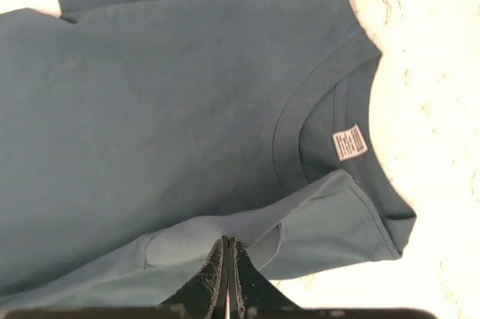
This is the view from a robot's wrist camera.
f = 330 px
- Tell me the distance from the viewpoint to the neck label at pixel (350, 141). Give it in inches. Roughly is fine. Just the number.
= 12
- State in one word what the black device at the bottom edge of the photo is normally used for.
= Gripping
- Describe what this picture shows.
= A dark grey garment with a small pale label inside its neckline lies partly folded on a light, speckled surface, with a black gripper at the bottom edge.
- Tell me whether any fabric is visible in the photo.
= Yes, fabric is visible.
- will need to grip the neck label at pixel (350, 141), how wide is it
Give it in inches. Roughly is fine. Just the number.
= 1
